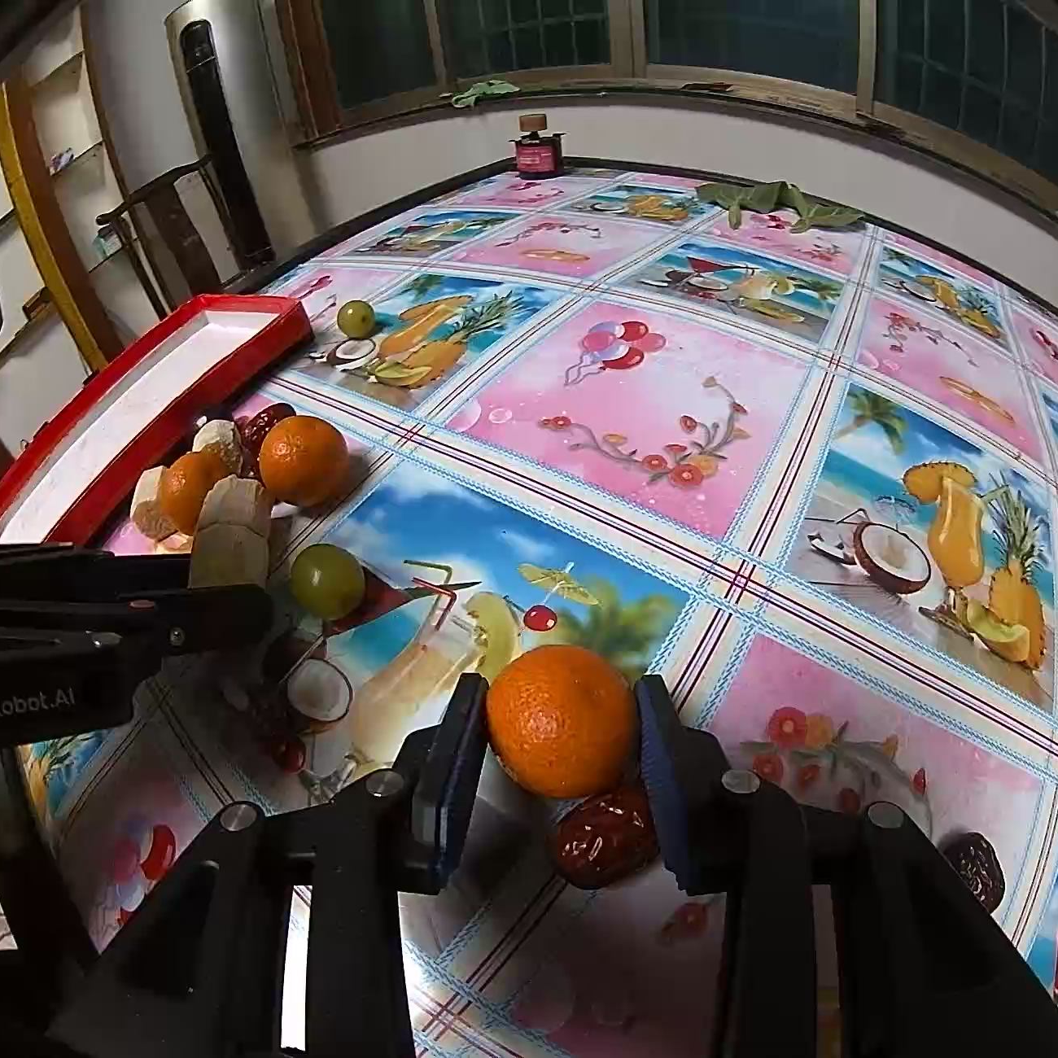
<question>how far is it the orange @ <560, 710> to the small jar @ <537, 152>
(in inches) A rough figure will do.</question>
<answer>about 25 inches</answer>
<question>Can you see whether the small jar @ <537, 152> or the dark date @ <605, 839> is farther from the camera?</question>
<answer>the small jar</answer>
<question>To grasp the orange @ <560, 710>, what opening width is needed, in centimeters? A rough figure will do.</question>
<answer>about 3 centimeters</answer>
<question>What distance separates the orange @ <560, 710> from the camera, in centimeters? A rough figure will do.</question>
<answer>about 10 centimeters</answer>
